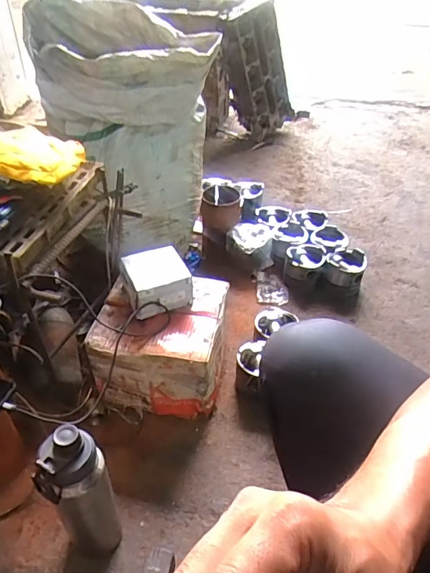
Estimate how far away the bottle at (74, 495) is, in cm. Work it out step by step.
Edge pixels: (46, 436), (120, 543)
True size: about 17.7 cm
Apparent size = sqrt((120 - 46)^2 + (543 - 436)^2) = 130 px
Focal length: about 460 px
Distance = focal length * true size / apparent size = 460 * 17.7 / 130 = 62.6 cm
